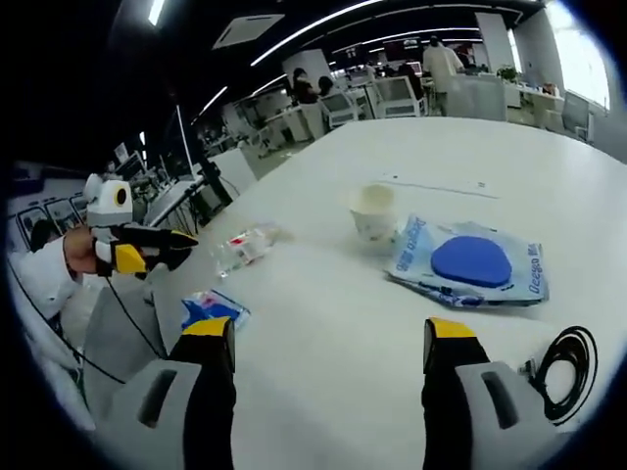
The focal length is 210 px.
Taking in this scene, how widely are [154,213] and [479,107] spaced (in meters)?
1.816

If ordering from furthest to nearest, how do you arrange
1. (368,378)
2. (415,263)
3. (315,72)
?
(315,72) → (415,263) → (368,378)

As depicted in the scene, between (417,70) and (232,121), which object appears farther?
(232,121)

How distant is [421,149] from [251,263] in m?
0.535

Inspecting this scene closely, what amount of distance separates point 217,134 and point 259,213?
511.8 cm

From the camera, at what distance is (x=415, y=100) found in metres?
1.890

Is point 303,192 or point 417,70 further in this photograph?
point 417,70

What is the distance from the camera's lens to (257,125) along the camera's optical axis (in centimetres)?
473.5

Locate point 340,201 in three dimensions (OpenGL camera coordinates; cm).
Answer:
(3.3, 5.8, -44.5)

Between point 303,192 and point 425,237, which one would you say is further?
point 303,192

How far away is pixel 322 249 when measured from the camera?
349 millimetres

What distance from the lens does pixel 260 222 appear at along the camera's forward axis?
19.49 inches

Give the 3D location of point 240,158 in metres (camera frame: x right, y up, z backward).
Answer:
(-0.887, 0.735, -1.969)

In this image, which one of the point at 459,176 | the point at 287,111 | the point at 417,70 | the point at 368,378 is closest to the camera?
the point at 368,378

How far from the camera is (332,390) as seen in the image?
170mm

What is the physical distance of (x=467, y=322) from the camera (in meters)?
0.172

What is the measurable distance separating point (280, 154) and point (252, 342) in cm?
424.9

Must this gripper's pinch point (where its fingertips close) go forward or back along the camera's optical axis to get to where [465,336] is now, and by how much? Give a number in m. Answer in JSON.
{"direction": "back", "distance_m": 0.058}

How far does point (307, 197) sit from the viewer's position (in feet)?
1.682

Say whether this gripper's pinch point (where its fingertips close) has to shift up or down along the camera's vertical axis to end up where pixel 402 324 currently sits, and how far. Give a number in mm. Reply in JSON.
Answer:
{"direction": "down", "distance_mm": 54}

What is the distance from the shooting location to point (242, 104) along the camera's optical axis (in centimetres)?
434.5

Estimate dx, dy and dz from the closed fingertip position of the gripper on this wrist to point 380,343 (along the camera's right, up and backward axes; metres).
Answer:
(0.050, -0.072, -0.071)

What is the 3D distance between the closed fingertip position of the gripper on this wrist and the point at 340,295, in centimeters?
14.4

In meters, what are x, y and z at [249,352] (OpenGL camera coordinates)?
(-0.104, -0.170, -0.234)

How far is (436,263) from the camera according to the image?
23.3 centimetres

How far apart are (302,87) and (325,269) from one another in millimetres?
3536

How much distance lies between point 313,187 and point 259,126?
5.206 m
